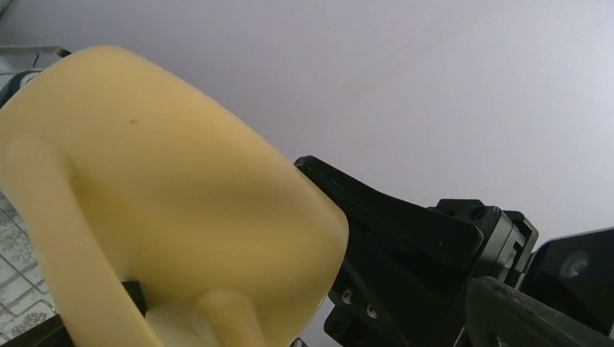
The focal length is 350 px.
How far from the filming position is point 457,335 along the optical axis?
0.426ft

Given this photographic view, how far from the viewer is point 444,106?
465mm

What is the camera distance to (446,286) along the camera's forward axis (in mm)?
135

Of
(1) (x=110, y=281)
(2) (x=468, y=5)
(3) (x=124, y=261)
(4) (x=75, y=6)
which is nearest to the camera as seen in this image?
(1) (x=110, y=281)

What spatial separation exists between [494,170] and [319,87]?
0.268 m

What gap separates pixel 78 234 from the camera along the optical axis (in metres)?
0.069

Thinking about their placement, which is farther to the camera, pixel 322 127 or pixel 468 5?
pixel 322 127

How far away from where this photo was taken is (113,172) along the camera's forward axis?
0.278 feet

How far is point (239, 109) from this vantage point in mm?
502

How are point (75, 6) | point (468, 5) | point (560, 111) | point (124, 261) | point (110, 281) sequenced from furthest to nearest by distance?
point (75, 6) → point (560, 111) → point (468, 5) → point (124, 261) → point (110, 281)

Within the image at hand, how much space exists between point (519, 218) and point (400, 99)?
33.5cm

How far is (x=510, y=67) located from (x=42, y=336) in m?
0.506

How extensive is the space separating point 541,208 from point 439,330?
46.5 cm

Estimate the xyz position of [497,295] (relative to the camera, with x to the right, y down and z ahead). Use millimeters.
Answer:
(44, 28, 81)

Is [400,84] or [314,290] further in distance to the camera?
[400,84]

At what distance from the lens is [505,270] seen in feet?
0.481

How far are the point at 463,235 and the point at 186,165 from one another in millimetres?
109

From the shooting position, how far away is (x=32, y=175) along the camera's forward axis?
7.3 centimetres

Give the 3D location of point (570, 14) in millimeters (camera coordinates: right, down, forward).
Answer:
(301, -182, 404)

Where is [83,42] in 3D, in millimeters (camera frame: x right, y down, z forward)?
(-331, -194, 496)

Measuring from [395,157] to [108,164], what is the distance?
45.1 centimetres

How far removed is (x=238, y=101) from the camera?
0.498 metres

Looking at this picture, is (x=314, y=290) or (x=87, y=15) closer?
(x=314, y=290)
